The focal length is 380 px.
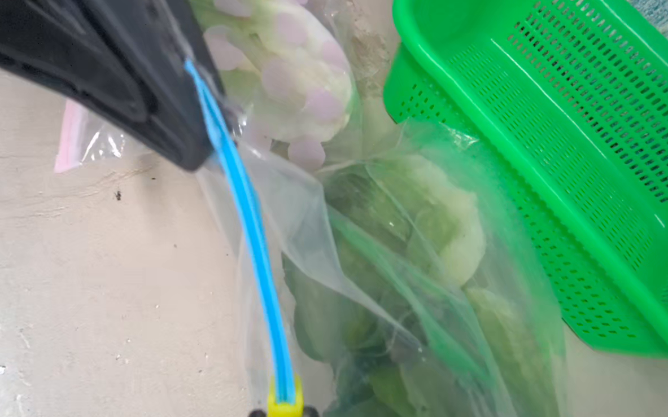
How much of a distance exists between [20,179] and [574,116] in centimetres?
55.1

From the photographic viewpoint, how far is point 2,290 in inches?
8.37

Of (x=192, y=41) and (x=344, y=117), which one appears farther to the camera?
(x=344, y=117)

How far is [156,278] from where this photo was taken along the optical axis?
252 mm

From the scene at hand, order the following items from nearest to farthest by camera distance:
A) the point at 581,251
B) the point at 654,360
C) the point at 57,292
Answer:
the point at 57,292, the point at 581,251, the point at 654,360

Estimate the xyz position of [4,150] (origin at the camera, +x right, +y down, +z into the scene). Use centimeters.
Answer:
(-23.6, -3.9, 24.4)

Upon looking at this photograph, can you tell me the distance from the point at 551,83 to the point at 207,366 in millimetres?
467

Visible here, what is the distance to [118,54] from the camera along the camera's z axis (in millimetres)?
82

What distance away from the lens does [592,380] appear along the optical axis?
0.363m

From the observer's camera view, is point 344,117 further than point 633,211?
No

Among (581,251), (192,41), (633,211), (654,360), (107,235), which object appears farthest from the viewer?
(633,211)

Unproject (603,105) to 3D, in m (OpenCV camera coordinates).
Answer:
(0.286, -0.103, 0.462)

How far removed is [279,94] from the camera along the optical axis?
0.254 metres

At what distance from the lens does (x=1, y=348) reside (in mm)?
202

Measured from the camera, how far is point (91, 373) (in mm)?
216

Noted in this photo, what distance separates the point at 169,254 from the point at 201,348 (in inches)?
2.61

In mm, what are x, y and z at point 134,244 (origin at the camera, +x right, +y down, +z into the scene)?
(-144, 24, 255)

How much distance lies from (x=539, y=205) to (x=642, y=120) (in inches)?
9.05

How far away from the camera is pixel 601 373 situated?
0.370 m

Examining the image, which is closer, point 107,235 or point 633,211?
point 107,235

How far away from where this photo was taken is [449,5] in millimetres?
396

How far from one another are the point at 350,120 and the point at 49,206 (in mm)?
225

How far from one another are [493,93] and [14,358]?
49.2 centimetres
